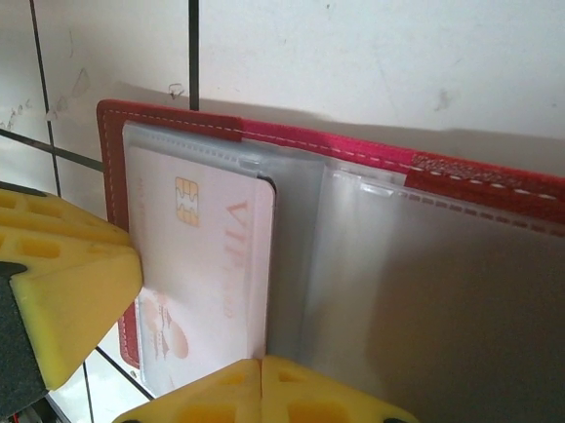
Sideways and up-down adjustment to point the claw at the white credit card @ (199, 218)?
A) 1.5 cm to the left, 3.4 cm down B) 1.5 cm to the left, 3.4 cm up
B
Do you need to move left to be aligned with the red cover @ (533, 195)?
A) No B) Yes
A
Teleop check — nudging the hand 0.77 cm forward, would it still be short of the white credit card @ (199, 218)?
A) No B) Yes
B
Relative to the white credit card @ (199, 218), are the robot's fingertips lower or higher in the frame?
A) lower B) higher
A
